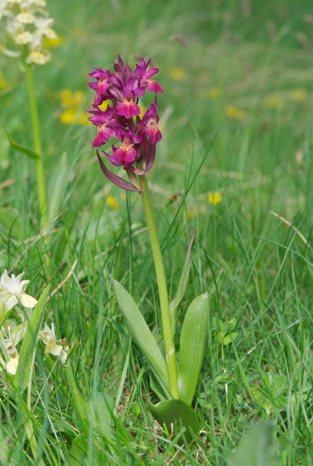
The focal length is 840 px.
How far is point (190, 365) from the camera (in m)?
0.399
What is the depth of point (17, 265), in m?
0.493
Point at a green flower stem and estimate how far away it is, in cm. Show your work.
Pixel: (160, 286)
Opposite edges: (144, 175), (177, 396)
Size in pixels = sqrt((177 - 144)^2 + (396 - 175)^2) = 223 px
Physical size ≈ 10.6 cm
Distance = focal length * physical size / size in pixels = 840 * 10.6 / 223 = 39.9 cm
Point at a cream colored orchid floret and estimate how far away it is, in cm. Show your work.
Pixel: (52, 343)
Opposite edges: (44, 324), (64, 363)
Size in pixels = sqrt((64 - 44)^2 + (363 - 324)^2) = 44 px
Physical size ≈ 2.0 cm
Distance = focal length * physical size / size in pixels = 840 * 2.0 / 44 = 38.2 cm
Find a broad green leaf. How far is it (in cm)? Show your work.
Pixel: (143, 335)
Opposite edges: (115, 281), (170, 397)
Size in pixels = sqrt((170 - 115)^2 + (397 - 281)^2) = 128 px
Physical size ≈ 6.2 cm
Distance = focal length * physical size / size in pixels = 840 * 6.2 / 128 = 40.7 cm
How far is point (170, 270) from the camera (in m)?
0.493
